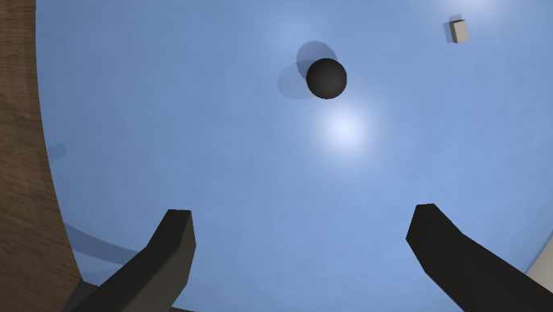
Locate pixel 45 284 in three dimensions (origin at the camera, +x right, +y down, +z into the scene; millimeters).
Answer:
(-1884, 1110, 1802)

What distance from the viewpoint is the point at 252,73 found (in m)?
0.422

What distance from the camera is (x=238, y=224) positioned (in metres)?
0.547

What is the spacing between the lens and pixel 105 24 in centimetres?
38.1

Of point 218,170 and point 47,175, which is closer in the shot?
point 218,170

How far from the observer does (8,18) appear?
91.2 centimetres

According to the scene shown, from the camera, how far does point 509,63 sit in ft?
1.317

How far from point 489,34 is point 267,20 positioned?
0.369 metres

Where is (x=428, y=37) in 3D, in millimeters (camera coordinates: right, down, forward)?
(235, -177, 392)

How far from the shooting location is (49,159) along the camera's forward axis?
1.612 feet

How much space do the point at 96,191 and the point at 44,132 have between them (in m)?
0.163

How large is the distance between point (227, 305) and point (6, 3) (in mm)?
1612

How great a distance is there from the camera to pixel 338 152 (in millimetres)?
479

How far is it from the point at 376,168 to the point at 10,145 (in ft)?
5.985

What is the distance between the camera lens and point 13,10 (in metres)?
0.897

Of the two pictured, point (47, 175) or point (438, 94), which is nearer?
point (438, 94)

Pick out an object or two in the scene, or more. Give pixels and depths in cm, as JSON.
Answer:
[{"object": "ball", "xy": [326, 78], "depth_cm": 37.0}, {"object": "block", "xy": [459, 31], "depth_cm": 37.0}]
